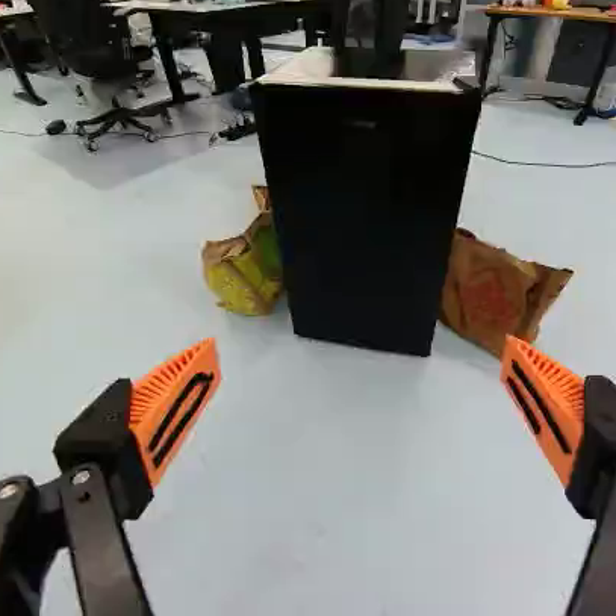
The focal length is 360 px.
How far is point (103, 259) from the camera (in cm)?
153.0
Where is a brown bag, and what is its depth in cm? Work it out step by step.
Location: (498, 294)
Endpoints: (479, 344), (512, 256)
Apparent size = √((512 − 479)² + (344 − 256)²) = 94 px
Actual size ≈ 29.8 cm
Depth = focal length × actual size / apparent size = 360 × 29.8 / 94 = 114.1 cm
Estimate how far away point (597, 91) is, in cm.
270.5
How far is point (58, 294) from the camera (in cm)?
136.9
